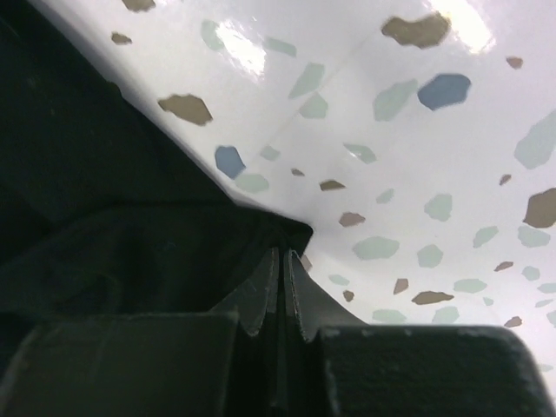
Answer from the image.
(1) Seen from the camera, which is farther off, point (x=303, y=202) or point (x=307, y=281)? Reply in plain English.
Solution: It's point (x=303, y=202).
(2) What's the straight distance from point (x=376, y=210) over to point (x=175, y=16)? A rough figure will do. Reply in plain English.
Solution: Straight line: 10 cm.
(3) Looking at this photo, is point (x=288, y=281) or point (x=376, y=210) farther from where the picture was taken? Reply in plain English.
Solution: Point (x=376, y=210) is deeper.
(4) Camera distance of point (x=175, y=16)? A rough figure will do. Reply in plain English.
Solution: Roughly 10 cm.
